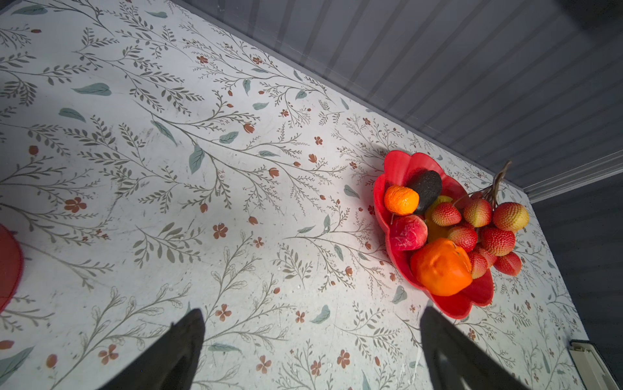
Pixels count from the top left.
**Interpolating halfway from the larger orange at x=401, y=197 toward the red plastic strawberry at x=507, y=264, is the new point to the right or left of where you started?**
right

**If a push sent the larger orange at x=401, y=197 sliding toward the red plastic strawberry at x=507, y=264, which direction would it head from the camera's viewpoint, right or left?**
right

